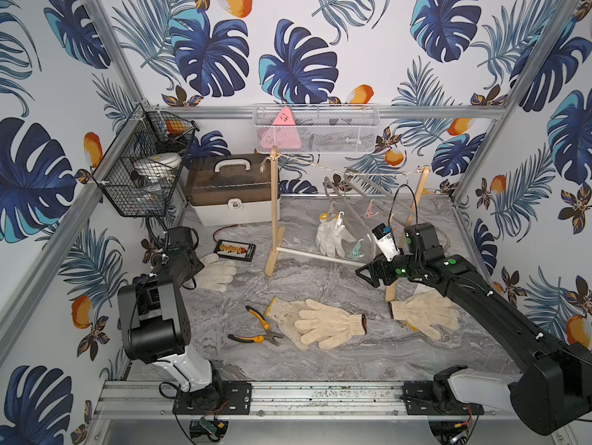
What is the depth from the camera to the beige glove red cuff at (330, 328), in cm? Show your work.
Real span ≈ 12.8 cm
Edge pixels: (324, 349), (336, 308)
Span in pixels = √((336 - 324)² + (349 - 308)²) = 43 px
Focal length ≈ 290 px
Distance from the camera = focal length × real span / span in pixels = 290 × 12.8 / 43 = 86.3 cm
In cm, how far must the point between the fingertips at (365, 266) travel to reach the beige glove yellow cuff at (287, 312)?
29.4
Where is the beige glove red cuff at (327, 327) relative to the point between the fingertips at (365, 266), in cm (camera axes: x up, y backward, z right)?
-19.4, -5.9, -10.4
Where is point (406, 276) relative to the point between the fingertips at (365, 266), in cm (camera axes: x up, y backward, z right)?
-1.0, 11.8, 7.5
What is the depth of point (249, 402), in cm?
75.1
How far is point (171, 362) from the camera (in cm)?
52.0
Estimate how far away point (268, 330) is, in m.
0.872
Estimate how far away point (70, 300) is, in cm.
66.7
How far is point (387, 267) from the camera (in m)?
0.716
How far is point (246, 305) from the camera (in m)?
0.928
